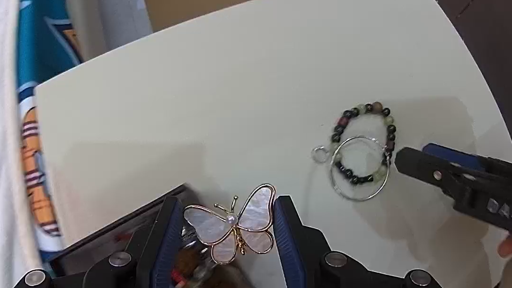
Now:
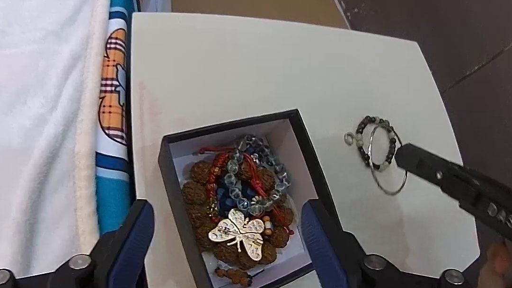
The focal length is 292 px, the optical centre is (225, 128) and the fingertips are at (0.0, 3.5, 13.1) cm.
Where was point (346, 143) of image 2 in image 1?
[318, 161]
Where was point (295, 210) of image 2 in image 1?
[239, 282]
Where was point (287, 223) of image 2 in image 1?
out of view
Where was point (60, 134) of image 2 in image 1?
[8, 242]
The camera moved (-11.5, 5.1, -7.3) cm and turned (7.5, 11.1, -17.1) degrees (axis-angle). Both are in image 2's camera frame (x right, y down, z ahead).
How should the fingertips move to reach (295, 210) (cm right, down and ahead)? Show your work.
In image 1: (239, 282)
Lens distortion: large, but it has little effect on this depth
Without the rotation = (239, 282) rotated by (-7.5, -11.1, 17.1) degrees = (124, 327)
Disparity in x = 124 - 295 = -171 px
Pixels from centre = 124 - 225 = -101 px
Depth = (focal length * move right - pixels from centre * move ahead) / disparity = (292 * (-11.5) - (-101) * (-7.3)) / (-171) = (-3358 - 737.3) / (-171) = -4095.3 / (-171) = 23.9 cm
Right of the camera ~ 6.0 cm
Down from the camera ~ 7.1 cm
From the fingertips = (right, down, depth) - fingertips = (6.0, 7.1, 23.9) - (0.0, 3.5, 13.1) = (6.0, 3.6, 10.8) cm
Would the fingertips close on that exact spot? no
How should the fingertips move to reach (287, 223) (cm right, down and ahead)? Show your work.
In image 1: out of view, so can't triangulate
Depth by eye ~ 22.1 cm
Right of the camera ~ 5.0 cm
Down from the camera ~ 7.6 cm
From the fingertips = (right, down, depth) - fingertips = (5.0, 7.6, 22.1) - (0.0, 3.5, 13.1) = (5.0, 4.1, 9.0) cm
Would the fingertips close on that exact spot? no
